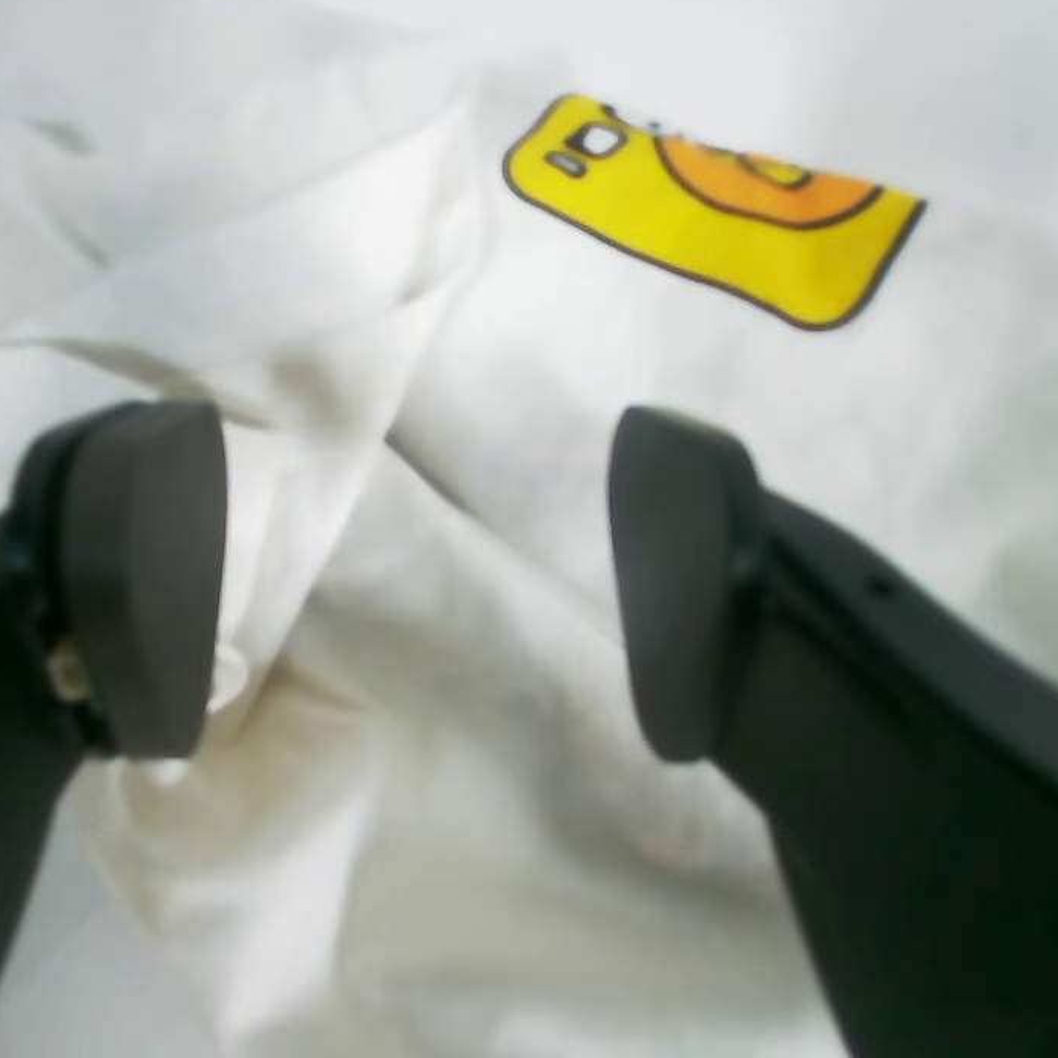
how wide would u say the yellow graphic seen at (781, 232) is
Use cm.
Looks like 2.7cm.

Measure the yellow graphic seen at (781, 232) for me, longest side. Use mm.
Approximately 82mm.

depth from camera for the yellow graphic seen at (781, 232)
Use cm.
Roughly 17.0cm.

